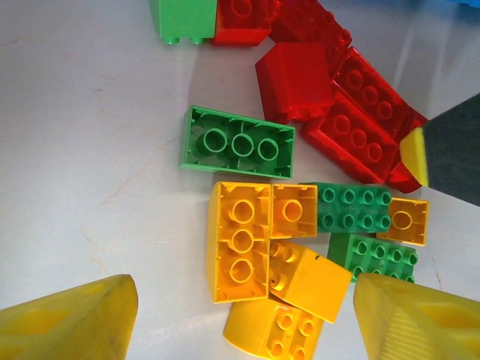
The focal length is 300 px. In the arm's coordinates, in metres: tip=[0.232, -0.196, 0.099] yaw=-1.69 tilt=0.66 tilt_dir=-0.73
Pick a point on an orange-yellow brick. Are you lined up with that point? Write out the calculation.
Orange-yellow brick: pixel (238, 208)
Spot straight below the gripper: (185, 250)
Error right in the image ≈ 0.025 m
Error up in the image ≈ 0.024 m
Image right, in the arm's axes = (cos(yaw), sin(yaw)) = (cos(-1.69), sin(-1.69)) = (-0.119, -0.993)
Image up, in the arm's axes = (-sin(yaw), cos(yaw)) = (0.993, -0.119)
Move = error right × image right + error up × image up = 0.025 × (-0.119, -0.993) + 0.024 × (0.993, -0.119) = (0.021, -0.028) m
Target = tip + move = (0.232, -0.196) + (0.021, -0.028) = (0.253, -0.224) m
Length of the move = √(0.021² + (-0.028)²) = 0.035 m
Lined up (within 0.02 m)? 0.035 ≥ 0.02, so no
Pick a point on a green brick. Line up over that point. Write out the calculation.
Green brick: pixel (222, 142)
Spot straight below the gripper: (185, 250)
Error right in the image ≈ 0.016 m
Error up in the image ≈ 0.060 m
Image right, in the arm's axes = (cos(yaw), sin(yaw)) = (cos(-1.69), sin(-1.69)) = (-0.119, -0.993)
Image up, in the arm's axes = (-sin(yaw), cos(yaw)) = (0.993, -0.119)
Move = error right × image right + error up × image up = 0.016 × (-0.119, -0.993) + 0.060 × (0.993, -0.119) = (0.058, -0.023) m
Target = tip + move = (0.232, -0.196) + (0.058, -0.023) = (0.290, -0.219) m
Length of the move = √(0.058² + (-0.023)²) = 0.062 m
Lined up before moving (within 0.02 m)? 0.062 ≥ 0.02, so no
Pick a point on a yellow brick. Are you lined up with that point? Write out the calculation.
Yellow brick: pixel (309, 281)
Spot straight below the gripper: (185, 250)
Error right in the image ≈ 0.062 m
Error up in the image ≈ -0.017 m
Image right, in the arm's axes = (cos(yaw), sin(yaw)) = (cos(-1.69), sin(-1.69)) = (-0.119, -0.993)
Image up, in the arm's axes = (-sin(yaw), cos(yaw)) = (0.993, -0.119)
Move = error right × image right + error up × image up = 0.062 × (-0.119, -0.993) + (-0.017) × (0.993, -0.119) = (-0.024, -0.060) m
Target = tip + move = (0.232, -0.196) + (-0.024, -0.060) = (0.208, -0.256) m
Length of the move = √((-0.024)² + (-0.060)²) = 0.065 m
Lined up (within 0.02 m)? 0.065 ≥ 0.02, so no
